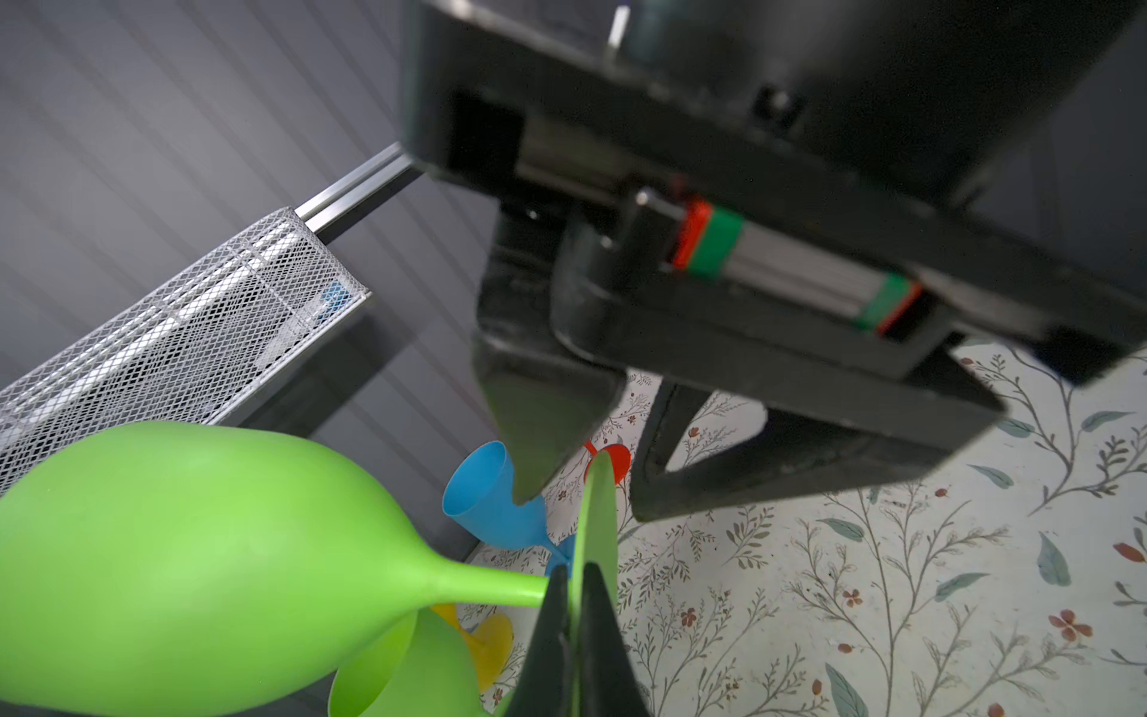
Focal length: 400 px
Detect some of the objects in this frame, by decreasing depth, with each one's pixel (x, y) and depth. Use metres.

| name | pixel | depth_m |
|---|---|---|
| blue plastic goblet | [477, 496] | 0.434 |
| silver wire mesh basket | [198, 346] | 0.410 |

